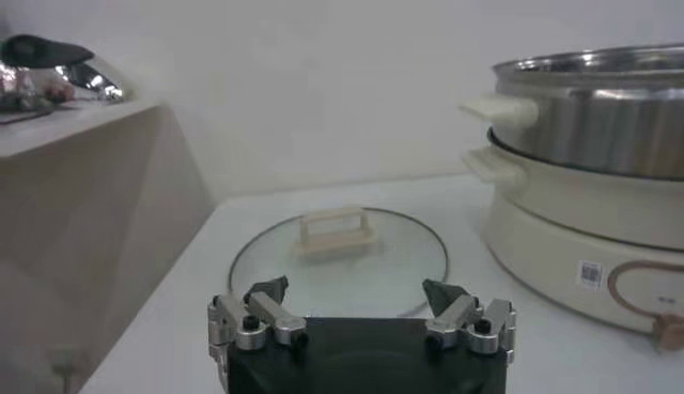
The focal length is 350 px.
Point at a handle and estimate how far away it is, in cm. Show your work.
Location: (509, 111)
Edge pixels: (462, 104), (538, 116)
Apparent size = sqrt((538 - 462)^2 + (116 - 104)^2) = 77 px
Actual size: about 7.1 cm
Depth = focal length * actual size / apparent size = 350 * 7.1 / 77 = 32.3 cm
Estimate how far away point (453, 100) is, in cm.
63.0
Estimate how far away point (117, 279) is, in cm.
77.4
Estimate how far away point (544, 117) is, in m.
0.292
